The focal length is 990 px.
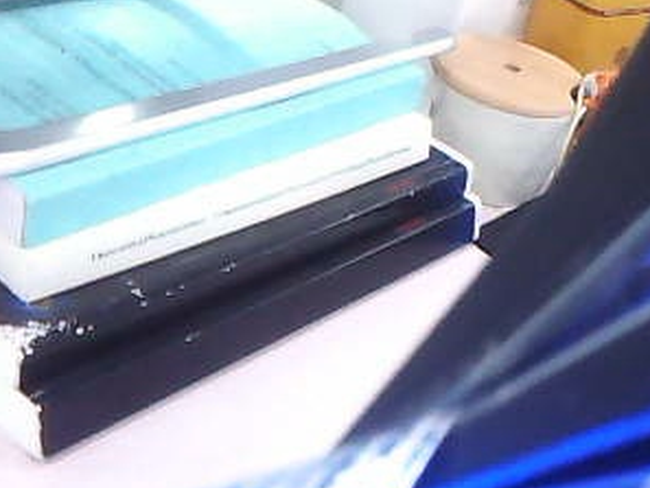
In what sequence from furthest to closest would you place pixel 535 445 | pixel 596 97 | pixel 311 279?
pixel 596 97, pixel 311 279, pixel 535 445

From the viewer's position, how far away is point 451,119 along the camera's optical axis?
0.617 m

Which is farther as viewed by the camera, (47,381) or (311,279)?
(311,279)

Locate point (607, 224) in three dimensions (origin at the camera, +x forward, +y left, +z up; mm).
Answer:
(95, -28, 2)

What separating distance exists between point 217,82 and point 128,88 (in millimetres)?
41

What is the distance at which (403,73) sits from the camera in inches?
21.77

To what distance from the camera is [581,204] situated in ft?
0.318

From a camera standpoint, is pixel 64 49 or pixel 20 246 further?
pixel 64 49

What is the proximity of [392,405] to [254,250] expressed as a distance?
380 mm

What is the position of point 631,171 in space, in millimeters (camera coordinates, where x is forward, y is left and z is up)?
(96, -30, 7)

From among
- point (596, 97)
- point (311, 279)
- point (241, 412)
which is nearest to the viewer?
point (241, 412)

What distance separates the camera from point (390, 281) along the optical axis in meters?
0.548

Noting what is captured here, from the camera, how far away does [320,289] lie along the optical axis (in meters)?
0.507

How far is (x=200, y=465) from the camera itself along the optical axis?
0.421 meters

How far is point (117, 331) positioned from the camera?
42.3 cm

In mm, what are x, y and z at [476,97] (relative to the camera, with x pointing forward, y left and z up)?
(599, -91, 89)

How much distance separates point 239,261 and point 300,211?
53 millimetres

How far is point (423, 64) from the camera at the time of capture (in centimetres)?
56.8

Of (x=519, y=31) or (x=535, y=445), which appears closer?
(x=535, y=445)

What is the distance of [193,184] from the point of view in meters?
0.458

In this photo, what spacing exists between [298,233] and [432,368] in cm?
39.9

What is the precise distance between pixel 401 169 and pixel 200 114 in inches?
5.57

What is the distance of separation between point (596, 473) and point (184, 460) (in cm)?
33.9
